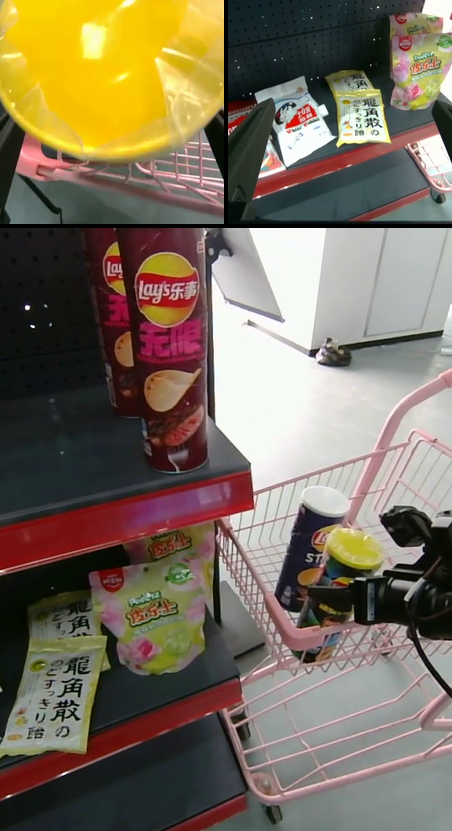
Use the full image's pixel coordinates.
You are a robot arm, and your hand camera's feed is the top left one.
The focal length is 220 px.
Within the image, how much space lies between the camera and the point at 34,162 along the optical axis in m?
0.150

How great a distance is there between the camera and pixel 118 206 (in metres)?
0.827

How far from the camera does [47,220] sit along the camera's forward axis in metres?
0.885

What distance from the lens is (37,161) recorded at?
0.493 ft

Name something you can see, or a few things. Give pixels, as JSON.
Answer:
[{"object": "yellow lid", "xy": [118, 67]}]

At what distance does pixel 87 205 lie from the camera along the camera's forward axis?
2.815 ft

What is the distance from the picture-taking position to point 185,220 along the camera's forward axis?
0.761m
